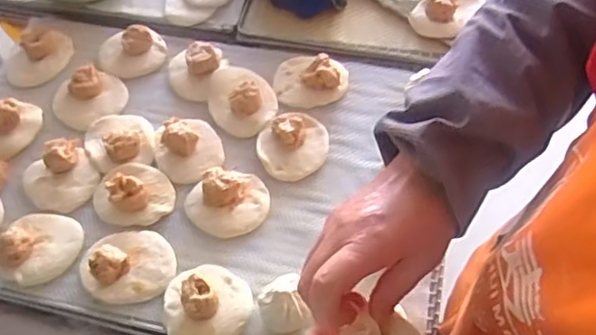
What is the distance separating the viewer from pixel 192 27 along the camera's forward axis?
849 millimetres

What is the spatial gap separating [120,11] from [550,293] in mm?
747

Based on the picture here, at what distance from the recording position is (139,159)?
73.1cm

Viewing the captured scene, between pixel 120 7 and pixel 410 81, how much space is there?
43.1 cm

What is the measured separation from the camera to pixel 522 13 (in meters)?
0.413

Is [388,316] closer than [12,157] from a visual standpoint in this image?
Yes

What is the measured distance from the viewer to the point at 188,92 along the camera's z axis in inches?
30.91

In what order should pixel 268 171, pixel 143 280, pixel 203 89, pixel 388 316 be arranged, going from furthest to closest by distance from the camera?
pixel 203 89 > pixel 268 171 > pixel 143 280 > pixel 388 316

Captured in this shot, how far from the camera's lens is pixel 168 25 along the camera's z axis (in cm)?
84.4

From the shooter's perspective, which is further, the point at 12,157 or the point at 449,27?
the point at 449,27

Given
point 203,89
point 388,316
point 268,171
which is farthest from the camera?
point 203,89

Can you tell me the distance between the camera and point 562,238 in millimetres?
294

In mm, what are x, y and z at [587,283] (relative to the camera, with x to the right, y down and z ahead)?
(129, 52, 270)

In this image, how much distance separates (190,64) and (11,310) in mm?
361

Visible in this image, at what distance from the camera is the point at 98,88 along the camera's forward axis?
2.547ft

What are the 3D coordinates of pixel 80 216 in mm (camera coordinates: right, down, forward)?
(-248, 56, 692)

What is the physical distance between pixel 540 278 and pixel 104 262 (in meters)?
0.445

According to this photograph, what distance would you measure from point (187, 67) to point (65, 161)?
0.200m

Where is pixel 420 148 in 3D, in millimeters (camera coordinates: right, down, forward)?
(76, -12, 378)

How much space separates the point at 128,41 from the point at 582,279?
68.0 cm

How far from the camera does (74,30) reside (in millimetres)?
845

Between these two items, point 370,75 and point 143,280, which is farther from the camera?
point 370,75

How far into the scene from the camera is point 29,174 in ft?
2.329
